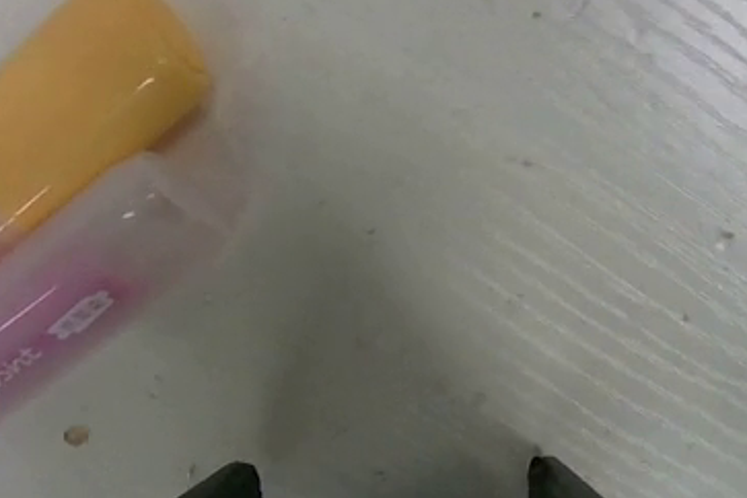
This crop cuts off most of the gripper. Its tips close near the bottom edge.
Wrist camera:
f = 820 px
so is the orange highlighter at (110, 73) left of the tool tip or what
Answer: yep
Which way is the marker at (73, 285), left or right of the gripper jaws?
Answer: Left, judging by the image.
Report the distance the orange highlighter lies ahead of the fingertips along the gripper's heading. Report lengths in millimetres.
Answer: 32 millimetres more.
Ignoring left-right and up-down, how far ahead of the fingers along the tool axis is the marker at (73, 285)? Report lengths in millimetres.
Answer: 15 millimetres more.
